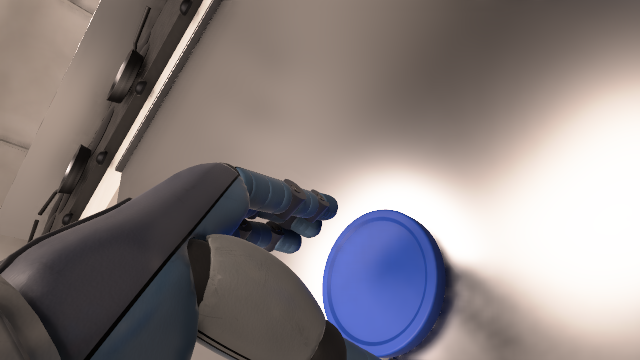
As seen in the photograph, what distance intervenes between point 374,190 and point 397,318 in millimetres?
83

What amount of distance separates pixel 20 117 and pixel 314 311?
134.42 inches

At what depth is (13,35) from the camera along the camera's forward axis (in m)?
2.329

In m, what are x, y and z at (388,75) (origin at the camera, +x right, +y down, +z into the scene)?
(0.052, -0.079, 0.263)

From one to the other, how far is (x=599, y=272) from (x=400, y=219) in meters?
0.089

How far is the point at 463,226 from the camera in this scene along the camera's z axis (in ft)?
0.573

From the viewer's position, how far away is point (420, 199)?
0.200 metres

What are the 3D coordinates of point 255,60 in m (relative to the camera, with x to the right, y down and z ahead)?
(-0.092, -0.171, 0.496)

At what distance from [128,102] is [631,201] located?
190.1 cm

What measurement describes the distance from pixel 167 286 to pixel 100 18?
265.5 centimetres

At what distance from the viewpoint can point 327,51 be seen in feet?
1.141

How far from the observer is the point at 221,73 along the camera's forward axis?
1.967 feet

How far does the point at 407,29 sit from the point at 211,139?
13.28 inches

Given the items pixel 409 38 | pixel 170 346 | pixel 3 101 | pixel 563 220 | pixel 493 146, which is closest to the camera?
pixel 170 346

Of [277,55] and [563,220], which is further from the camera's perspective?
[277,55]

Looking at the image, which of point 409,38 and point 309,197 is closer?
point 309,197

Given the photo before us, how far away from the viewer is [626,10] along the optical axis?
6.14 inches

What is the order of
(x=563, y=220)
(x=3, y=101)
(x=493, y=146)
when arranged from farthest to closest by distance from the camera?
(x=3, y=101) → (x=493, y=146) → (x=563, y=220)

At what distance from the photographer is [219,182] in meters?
0.104

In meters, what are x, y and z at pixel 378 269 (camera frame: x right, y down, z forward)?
(0.033, 0.050, 0.194)

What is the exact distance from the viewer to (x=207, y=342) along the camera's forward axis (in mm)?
76

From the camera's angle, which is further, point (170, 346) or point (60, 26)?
point (60, 26)

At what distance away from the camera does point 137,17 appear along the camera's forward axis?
2193mm
